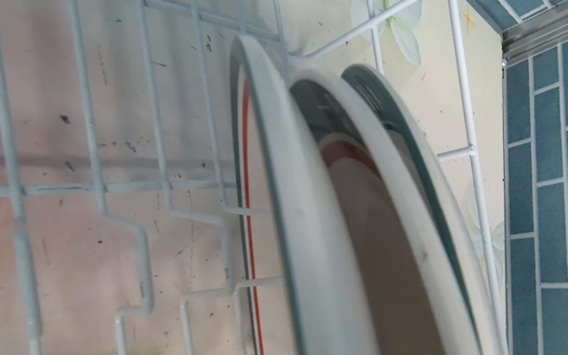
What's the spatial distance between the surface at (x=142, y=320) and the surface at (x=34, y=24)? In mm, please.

132mm

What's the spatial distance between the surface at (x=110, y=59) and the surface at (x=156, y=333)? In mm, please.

127mm

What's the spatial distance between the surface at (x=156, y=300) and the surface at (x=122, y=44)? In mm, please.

121mm

